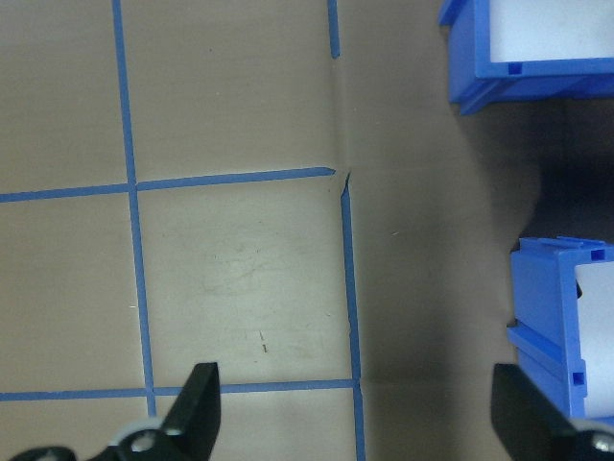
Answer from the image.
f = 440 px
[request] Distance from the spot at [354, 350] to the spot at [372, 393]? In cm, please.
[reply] The distance is about 5.2 cm.
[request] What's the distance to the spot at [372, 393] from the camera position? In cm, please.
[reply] Depth: 49.2 cm.
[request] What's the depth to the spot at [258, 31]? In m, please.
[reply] Roughly 0.483 m.
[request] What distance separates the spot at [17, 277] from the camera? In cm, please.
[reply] I'd say 51.6 cm.
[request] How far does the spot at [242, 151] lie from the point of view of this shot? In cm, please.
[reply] Roughly 49.0 cm.
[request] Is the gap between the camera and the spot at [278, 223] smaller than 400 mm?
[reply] No
